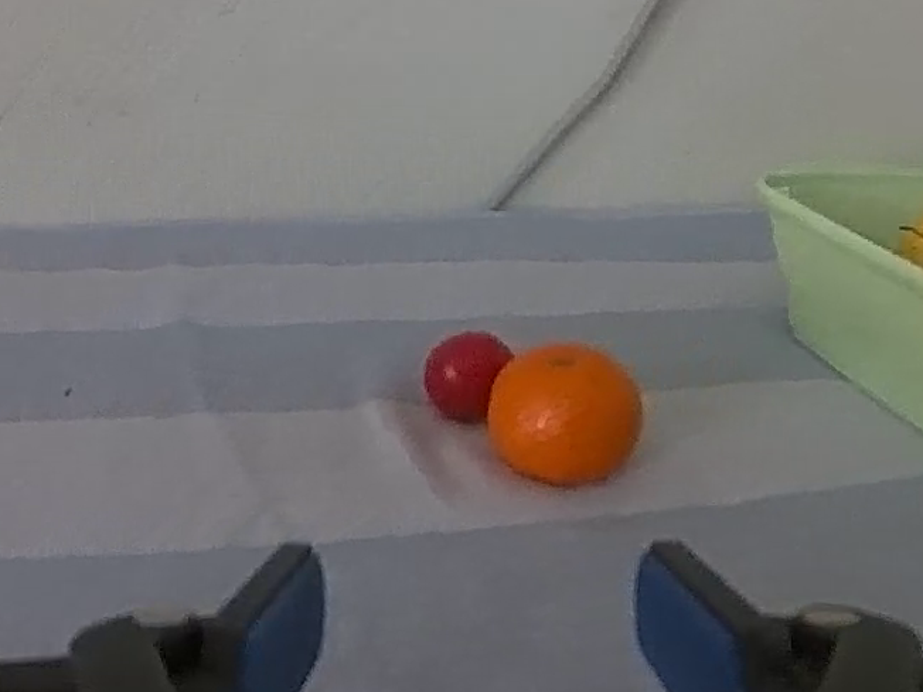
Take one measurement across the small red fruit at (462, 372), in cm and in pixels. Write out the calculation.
True size ≈ 2.5 cm
Opposite edges: (443, 417), (480, 331)
Size in the image = √((480 - 443)² + (417 - 331)²) = 94 px
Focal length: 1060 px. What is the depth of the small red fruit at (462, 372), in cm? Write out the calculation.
Depth = focal length × true size / size in the image = 1060 × 2.5 / 94 = 28.2 cm
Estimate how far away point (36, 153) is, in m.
0.406
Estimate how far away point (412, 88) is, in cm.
45.7
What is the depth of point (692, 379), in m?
0.326
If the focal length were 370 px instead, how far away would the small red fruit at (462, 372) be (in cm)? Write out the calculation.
Depth = focal length × true size / size in the image = 370 × 2.5 / 94 = 9.8 cm
